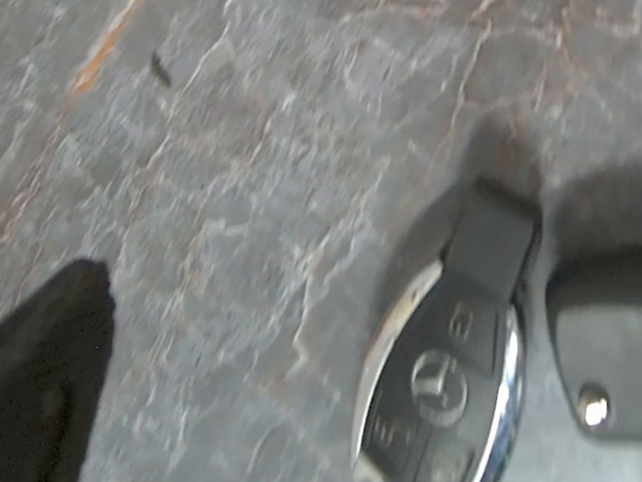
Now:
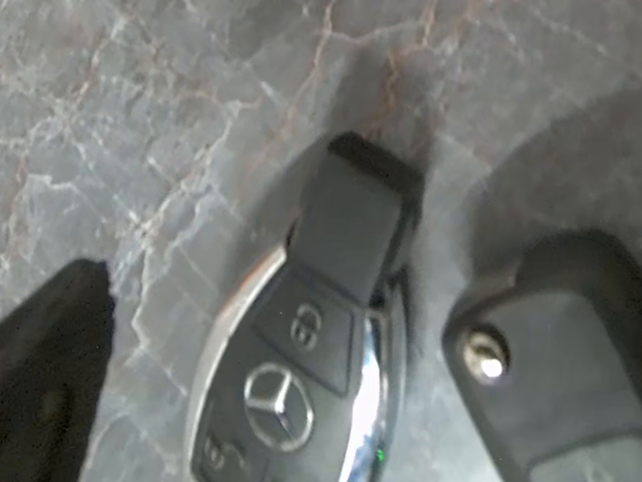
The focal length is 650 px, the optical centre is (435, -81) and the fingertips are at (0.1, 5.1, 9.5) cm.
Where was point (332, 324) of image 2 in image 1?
[481, 319]
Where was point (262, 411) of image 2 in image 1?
[425, 393]
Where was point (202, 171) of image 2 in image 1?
[357, 212]
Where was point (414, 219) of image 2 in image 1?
[539, 239]
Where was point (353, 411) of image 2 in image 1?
[498, 387]
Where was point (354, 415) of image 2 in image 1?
[499, 390]
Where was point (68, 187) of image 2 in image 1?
[239, 230]
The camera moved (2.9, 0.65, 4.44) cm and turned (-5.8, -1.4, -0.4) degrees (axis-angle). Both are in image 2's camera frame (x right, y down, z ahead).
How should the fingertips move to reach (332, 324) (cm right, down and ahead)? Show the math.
Same point in image 1: (481, 319)
Lens distortion: small
With the camera's turn undone = (481, 319) rotated by (5.8, 1.4, 0.4) degrees = (492, 234)
Parallax in x = 492 - 332 = 160 px
Pixels from centre = 492 - 435 = 57 px
Depth = (focal length * move right - pixels from centre * move ahead) / parallax = (650 * 2.9 - 57 * 4.44) / 160 = (1885 - 253.08) / 160 = 1631.92 / 160 = 10.2 cm
Right of the camera ~ -1.6 cm
Down from the camera ~ 5.9 cm
From the fingertips = (right, down, depth) - fingertips = (-1.6, 5.9, 10.2) - (0.1, 5.1, 9.5) = (-1.7, 0.8, 0.7) cm
Between the fingers? maybe
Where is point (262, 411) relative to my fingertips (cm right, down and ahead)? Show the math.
Same point in image 1: (425, 393)
Lens distortion: small
With the camera's turn undone = (425, 393) rotated by (5.8, 1.4, 0.4) degrees = (438, 299)
Parallax in x = 438 - 262 = 176 px
Pixels from centre = 438 - 435 = 3 px
Depth = (focal length * move right - pixels from centre * move ahead) / parallax = (650 * 2.9 - 3 * 4.44) / 176 = (1885 - 13.32) / 176 = 1871.68 / 176 = 10.6 cm
Right of the camera ~ -2.8 cm
Down from the camera ~ 7.5 cm
From the fingertips = (right, down, depth) - fingertips = (-2.8, 7.5, 10.6) - (0.1, 5.1, 9.5) = (-2.9, 2.4, 1.1) cm
Between the fingers? no
